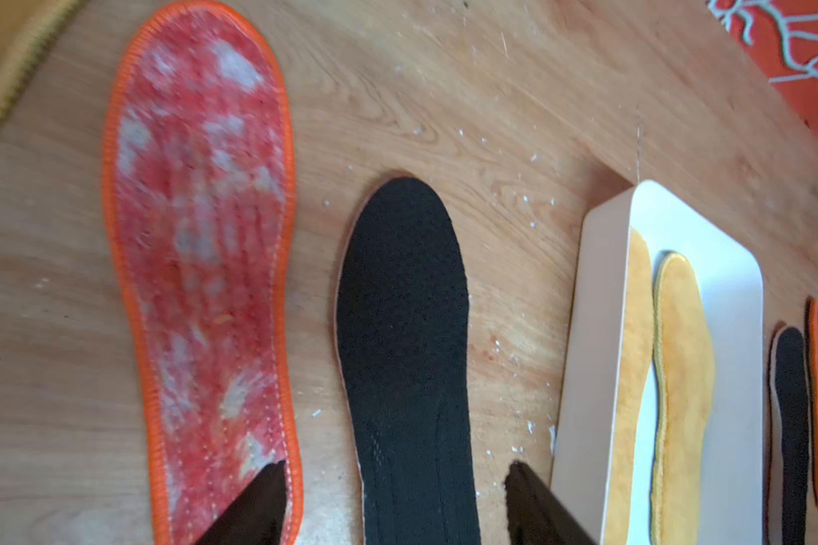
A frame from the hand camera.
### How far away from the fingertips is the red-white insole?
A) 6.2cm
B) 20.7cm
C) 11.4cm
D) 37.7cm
C) 11.4cm

